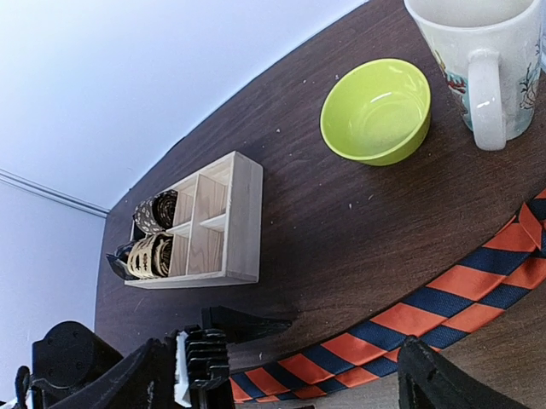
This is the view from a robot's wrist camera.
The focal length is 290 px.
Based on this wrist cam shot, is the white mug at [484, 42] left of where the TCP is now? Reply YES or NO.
NO.
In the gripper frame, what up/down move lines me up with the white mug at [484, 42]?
12.0 cm up.
